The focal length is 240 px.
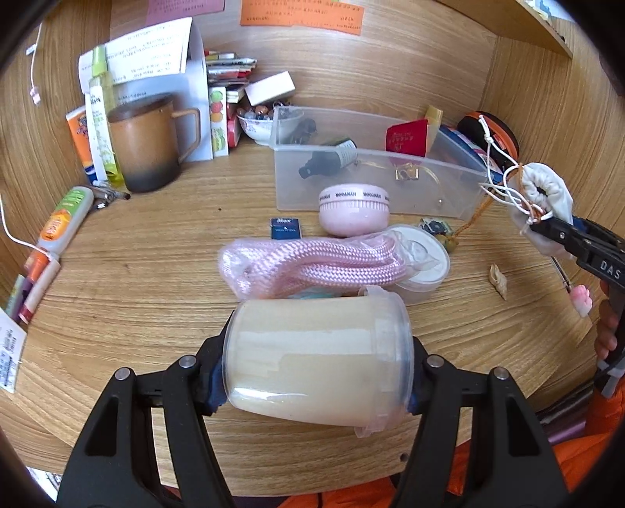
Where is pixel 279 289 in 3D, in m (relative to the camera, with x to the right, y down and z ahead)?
(-0.017, 0.020, 0.127)

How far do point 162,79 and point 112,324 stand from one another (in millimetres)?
293

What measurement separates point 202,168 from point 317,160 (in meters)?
0.19

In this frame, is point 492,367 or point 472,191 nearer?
point 492,367

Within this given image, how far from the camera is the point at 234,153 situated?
33.0cm

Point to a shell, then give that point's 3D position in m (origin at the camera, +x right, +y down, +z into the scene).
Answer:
[498, 279], at (0.191, 0.028, 0.191)

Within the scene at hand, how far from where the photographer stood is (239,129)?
33.3cm

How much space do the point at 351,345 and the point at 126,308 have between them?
175 millimetres

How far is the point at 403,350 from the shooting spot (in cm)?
7.1

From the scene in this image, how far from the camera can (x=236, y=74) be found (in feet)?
0.78

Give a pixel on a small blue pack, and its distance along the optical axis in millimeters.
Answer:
(286,228), 214 millimeters

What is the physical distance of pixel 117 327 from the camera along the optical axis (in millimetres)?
132

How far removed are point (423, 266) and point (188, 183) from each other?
0.28 meters

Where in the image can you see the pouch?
[541, 195]

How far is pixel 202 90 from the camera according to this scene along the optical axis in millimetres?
233

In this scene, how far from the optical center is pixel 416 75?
34.6cm

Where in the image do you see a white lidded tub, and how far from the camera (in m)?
(437, 268), 0.170 m

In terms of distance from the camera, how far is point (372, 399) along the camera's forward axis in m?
0.07

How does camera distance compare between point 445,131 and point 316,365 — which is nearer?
point 316,365

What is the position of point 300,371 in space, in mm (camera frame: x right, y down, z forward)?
(-4, 38, 70)

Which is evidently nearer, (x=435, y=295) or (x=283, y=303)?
(x=283, y=303)

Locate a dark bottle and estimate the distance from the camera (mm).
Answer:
[328,158], 194 mm

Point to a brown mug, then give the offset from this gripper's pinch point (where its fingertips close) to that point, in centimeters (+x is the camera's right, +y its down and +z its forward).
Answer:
(147, 142), offset (-18.7, -15.9, 7.3)
